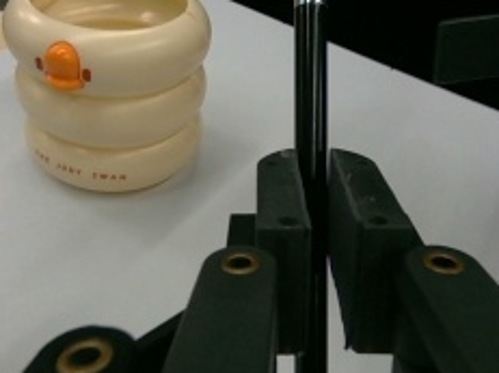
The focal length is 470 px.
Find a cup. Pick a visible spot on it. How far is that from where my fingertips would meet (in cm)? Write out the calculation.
Where the fingertips would meet: pixel (314, 188), depth ≈ 11.4 cm
Cup: pixel (109, 76), depth ≈ 21.4 cm
Ahead = object depth - fingertip depth = 21.4 - 11.4 = 10.0 cm
Right of the fingertips ≈ -8.5 cm
Down from the fingertips ≈ -4.5 cm
Distance = sqrt(ahead^2 + right^2 + down^2) = sqrt(10.0^2 + (-8.5)^2 + (-4.5)^2) = 13.9 cm
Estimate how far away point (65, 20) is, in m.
0.268
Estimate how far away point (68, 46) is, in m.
0.206
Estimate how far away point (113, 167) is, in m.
0.251
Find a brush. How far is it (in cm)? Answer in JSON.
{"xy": [309, 61], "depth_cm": 9.2}
